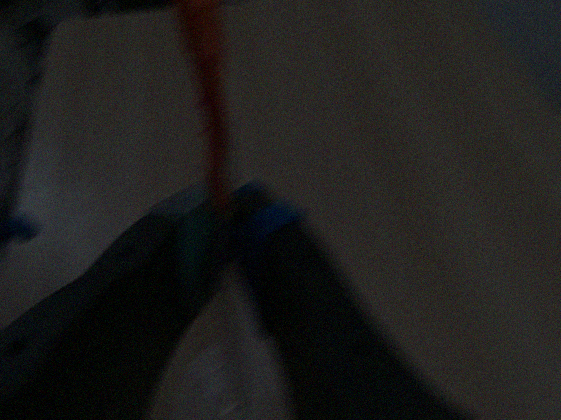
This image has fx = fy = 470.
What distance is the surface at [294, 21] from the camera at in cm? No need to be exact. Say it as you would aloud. sixty-four centimetres
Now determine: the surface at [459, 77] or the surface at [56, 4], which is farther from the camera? the surface at [56, 4]
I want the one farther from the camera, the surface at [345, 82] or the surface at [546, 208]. the surface at [345, 82]
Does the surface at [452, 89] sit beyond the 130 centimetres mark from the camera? no
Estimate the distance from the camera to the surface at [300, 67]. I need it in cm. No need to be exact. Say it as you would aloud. fifty-eight centimetres
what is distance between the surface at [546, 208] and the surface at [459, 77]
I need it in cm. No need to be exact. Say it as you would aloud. twenty centimetres
